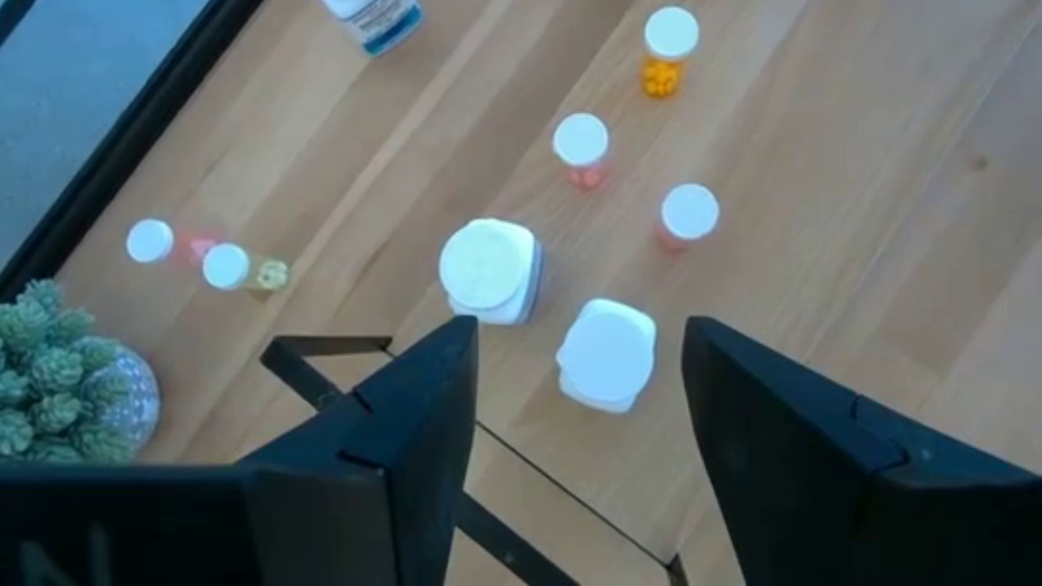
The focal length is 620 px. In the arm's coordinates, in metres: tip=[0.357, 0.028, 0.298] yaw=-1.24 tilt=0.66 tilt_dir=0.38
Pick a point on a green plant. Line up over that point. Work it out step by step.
Green plant: at (8, 392)
Spot straight below the gripper: (561, 418)
Gap right in the image: about -0.285 m
Gap up in the image: about 0.012 m
Image right, in the arm's axes = (cos(yaw), sin(yaw)) = (cos(-1.24), sin(-1.24)) = (0.325, -0.946)
Image up, in the arm's axes = (-sin(yaw), cos(yaw)) = (0.946, 0.325)
Move = gap right * image right + gap up * image up = -0.285 * (0.325, -0.946) + 0.012 * (0.946, 0.325) = (-0.081, 0.274) m
Target = tip + move = (0.357, 0.028) + (-0.081, 0.274) = (0.276, 0.302) m
Distance to move = sqrt((-0.081)^2 + 0.274^2) = 0.286 m
Lined up already (within 0.02 m)? 0.286 >= 0.02, so no
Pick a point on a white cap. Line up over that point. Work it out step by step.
White cap: at (671, 29)
Spot straight below the gripper: (561, 418)
Gap right in the image: about 0.059 m
Gap up in the image: about 0.183 m
Image right, in the arm's axes = (cos(yaw), sin(yaw)) = (cos(-1.24), sin(-1.24)) = (0.325, -0.946)
Image up, in the arm's axes = (-sin(yaw), cos(yaw)) = (0.946, 0.325)
Move = gap right * image right + gap up * image up = 0.059 * (0.325, -0.946) + 0.183 * (0.946, 0.325) = (0.192, 0.004) m
Target = tip + move = (0.357, 0.028) + (0.192, 0.004) = (0.549, 0.032) m
Distance to move = sqrt(0.192^2 + 0.004^2) = 0.192 m
Lined up already (within 0.02 m)? 0.192 >= 0.02, so no
